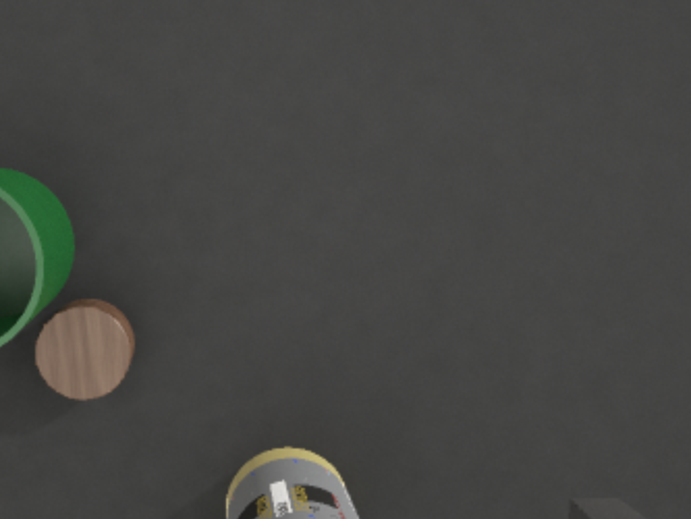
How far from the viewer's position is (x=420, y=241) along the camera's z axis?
1.443ft

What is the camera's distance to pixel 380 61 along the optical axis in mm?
426

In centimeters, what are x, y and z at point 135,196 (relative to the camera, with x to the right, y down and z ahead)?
(-10.3, -3.1, 41.4)

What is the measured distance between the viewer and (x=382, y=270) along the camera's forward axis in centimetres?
43.9

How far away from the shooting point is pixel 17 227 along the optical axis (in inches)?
15.87

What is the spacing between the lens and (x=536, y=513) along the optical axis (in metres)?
0.47

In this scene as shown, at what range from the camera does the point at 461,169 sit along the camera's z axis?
17.27 inches

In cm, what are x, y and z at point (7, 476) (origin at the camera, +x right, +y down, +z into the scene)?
(-17.1, 11.0, 42.1)

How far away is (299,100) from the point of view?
16.61 inches

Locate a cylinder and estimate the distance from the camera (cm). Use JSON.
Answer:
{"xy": [86, 349], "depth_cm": 39.6}

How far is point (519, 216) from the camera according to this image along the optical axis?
0.45 meters
